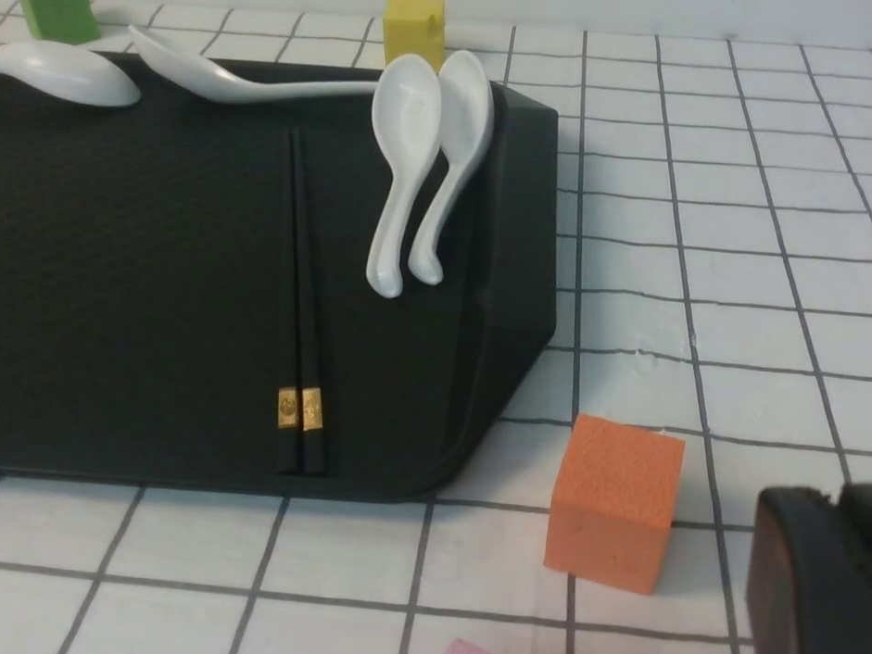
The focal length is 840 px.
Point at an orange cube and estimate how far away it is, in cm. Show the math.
Pixel: (616, 500)
Endpoints: (595, 582), (632, 426)
Apparent size = sqrt((632 - 595)^2 + (582 - 426)^2) = 160 px
Actual size: about 4.8 cm
Distance from the camera = focal length * actual size / apparent size = 840 * 4.8 / 160 = 25.2 cm
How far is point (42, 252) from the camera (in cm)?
37.1
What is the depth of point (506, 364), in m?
0.290
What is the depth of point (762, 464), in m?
0.290
